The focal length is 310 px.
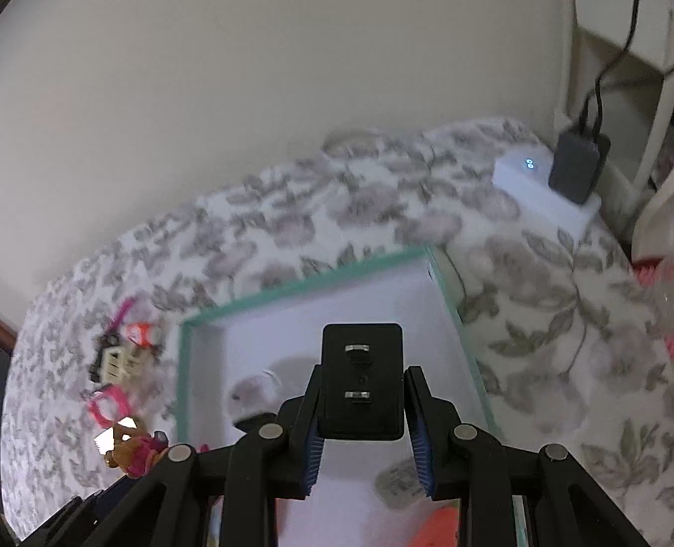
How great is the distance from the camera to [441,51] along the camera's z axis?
1.023ft

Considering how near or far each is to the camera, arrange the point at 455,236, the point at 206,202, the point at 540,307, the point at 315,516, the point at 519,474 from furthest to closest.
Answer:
1. the point at 206,202
2. the point at 455,236
3. the point at 540,307
4. the point at 315,516
5. the point at 519,474

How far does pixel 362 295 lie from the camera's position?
0.252 metres

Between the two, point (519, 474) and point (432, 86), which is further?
point (432, 86)

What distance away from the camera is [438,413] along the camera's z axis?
0.081 metres

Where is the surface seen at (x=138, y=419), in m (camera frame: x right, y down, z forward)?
(-0.213, 0.147, 0.247)

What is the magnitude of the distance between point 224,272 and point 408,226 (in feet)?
0.653

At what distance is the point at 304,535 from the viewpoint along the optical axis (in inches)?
6.14

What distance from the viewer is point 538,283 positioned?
0.704 feet

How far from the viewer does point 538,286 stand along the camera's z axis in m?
0.213

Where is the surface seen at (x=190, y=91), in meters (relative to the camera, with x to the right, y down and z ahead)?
(-0.209, -0.255, 0.337)

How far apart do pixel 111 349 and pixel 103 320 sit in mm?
114

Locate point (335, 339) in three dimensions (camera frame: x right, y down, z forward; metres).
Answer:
(-0.001, 0.022, 0.099)

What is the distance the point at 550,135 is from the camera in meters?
0.384

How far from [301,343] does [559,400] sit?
205 millimetres

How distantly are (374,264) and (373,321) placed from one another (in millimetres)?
45

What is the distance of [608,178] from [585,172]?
160 millimetres

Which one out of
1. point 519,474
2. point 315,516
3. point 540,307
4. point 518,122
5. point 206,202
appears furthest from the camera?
point 206,202

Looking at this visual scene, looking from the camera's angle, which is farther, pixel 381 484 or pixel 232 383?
pixel 232 383

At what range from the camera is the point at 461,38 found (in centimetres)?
29.3

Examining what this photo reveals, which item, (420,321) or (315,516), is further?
(420,321)

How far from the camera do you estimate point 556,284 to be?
20.9 cm

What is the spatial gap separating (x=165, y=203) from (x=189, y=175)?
0.077m
